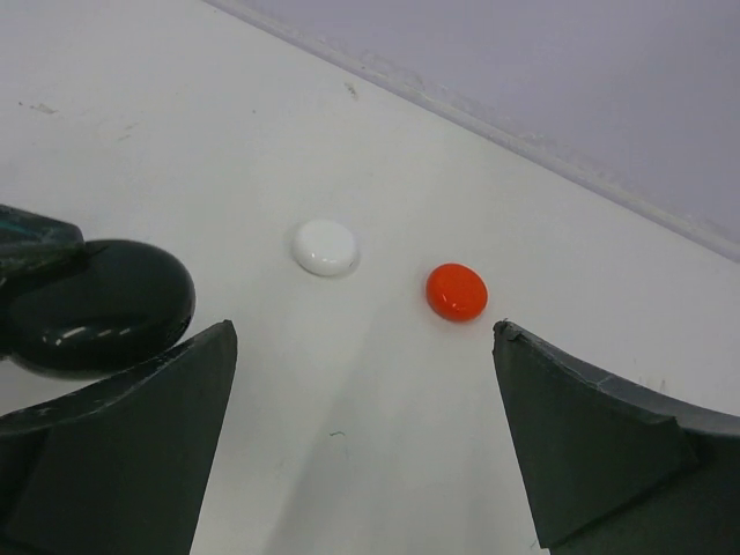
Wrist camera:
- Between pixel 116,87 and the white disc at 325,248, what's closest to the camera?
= white disc at 325,248
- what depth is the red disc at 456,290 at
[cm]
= 34.5
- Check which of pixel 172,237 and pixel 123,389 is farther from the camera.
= pixel 172,237
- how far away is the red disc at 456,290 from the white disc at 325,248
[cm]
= 10.4
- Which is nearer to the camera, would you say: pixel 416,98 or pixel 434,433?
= pixel 434,433
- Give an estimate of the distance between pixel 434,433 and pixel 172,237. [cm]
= 22.8
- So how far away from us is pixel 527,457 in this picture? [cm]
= 11.8
